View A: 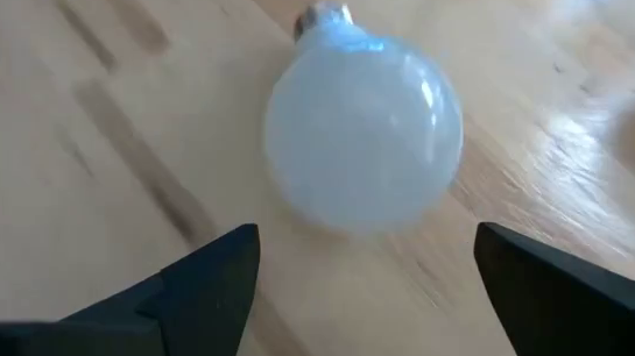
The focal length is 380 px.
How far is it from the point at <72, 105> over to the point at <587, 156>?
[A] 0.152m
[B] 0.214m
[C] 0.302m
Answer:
[B]
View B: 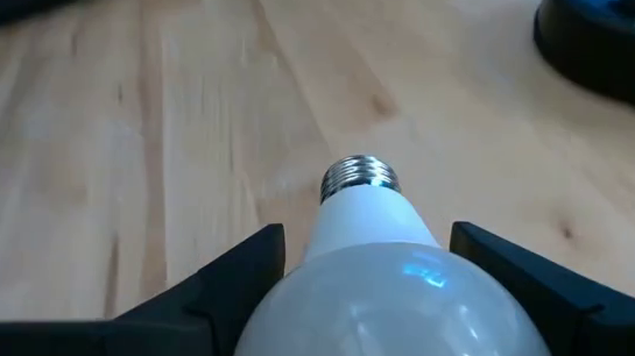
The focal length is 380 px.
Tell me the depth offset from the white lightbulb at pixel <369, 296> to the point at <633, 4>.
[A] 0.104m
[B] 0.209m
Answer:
[A]
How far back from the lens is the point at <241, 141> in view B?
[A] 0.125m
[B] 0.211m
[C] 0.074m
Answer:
[B]
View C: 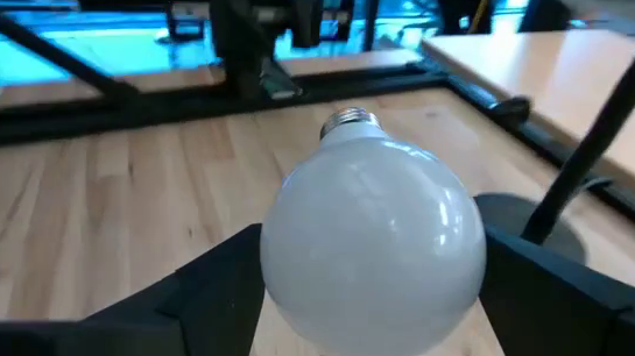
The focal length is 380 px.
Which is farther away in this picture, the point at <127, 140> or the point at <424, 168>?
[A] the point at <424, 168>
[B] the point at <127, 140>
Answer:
[B]
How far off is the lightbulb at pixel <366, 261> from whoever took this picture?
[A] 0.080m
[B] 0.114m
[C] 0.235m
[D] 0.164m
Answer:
[A]
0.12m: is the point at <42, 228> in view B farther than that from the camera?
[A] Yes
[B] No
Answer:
[A]
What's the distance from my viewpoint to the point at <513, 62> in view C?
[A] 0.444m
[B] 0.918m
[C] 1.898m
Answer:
[B]
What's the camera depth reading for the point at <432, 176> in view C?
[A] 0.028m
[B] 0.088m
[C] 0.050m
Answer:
[B]
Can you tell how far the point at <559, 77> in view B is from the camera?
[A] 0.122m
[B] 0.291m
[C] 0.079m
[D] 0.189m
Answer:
[D]
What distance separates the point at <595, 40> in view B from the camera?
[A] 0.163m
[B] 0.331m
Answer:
[A]
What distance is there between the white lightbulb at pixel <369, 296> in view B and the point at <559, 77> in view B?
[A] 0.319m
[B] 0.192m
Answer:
[B]
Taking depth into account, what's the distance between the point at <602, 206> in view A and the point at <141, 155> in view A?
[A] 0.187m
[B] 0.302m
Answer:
[A]
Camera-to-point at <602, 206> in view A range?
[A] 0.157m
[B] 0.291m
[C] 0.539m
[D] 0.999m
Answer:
[A]
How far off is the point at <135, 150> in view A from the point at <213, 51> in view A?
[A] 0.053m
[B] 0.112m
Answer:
[A]
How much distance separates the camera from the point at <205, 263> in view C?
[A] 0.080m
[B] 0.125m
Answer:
[A]
